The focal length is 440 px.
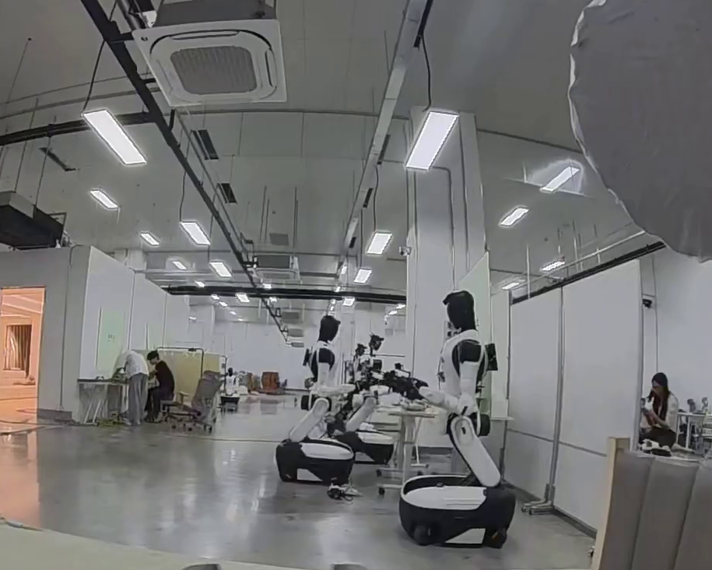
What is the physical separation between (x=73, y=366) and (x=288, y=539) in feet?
19.144

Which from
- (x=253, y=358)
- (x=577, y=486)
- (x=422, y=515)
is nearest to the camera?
(x=422, y=515)

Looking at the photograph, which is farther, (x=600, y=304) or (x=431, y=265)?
(x=431, y=265)

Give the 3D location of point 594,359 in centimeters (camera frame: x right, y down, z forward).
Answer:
(173.0, 44.1, 292.0)

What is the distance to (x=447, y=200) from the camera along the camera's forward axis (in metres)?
6.872

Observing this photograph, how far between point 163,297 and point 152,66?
19.617 feet

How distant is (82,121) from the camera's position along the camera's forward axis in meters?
4.232

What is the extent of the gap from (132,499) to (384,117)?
508.8cm

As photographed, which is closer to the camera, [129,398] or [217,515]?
[217,515]

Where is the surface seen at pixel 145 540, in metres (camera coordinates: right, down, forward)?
(-1.177, 1.422, 2.009)

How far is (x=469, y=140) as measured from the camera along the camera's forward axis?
7.066 metres

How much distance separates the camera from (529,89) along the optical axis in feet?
20.264

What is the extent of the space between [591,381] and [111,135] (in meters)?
4.969

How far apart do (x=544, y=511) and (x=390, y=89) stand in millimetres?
4591

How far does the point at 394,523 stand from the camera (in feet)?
9.120

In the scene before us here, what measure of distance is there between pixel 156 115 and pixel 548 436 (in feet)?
15.982

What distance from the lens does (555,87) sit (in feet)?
19.689

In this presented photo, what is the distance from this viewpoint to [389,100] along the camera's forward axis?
5.174 metres

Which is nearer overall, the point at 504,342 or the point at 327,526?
the point at 327,526

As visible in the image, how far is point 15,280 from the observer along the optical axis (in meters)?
6.392

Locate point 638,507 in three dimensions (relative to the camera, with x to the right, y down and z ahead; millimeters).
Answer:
(752, 501, 900)

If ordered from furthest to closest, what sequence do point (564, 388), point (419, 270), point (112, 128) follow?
1. point (419, 270)
2. point (112, 128)
3. point (564, 388)

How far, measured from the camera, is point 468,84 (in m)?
6.264
